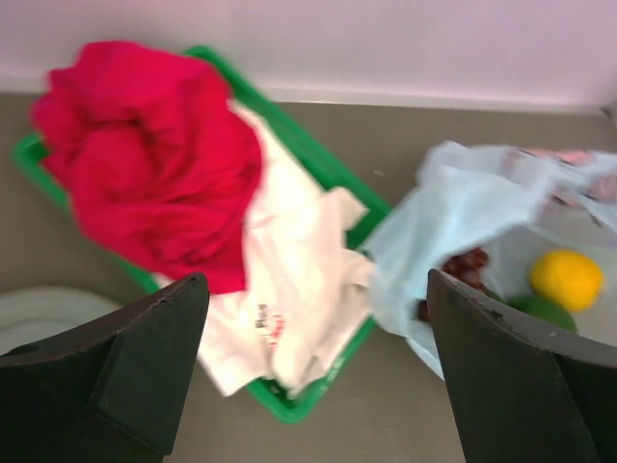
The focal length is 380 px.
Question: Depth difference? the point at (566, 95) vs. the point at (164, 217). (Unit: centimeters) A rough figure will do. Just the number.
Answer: 36

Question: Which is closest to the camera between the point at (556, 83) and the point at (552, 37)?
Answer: point at (552, 37)

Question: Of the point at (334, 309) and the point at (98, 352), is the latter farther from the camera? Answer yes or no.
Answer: No.

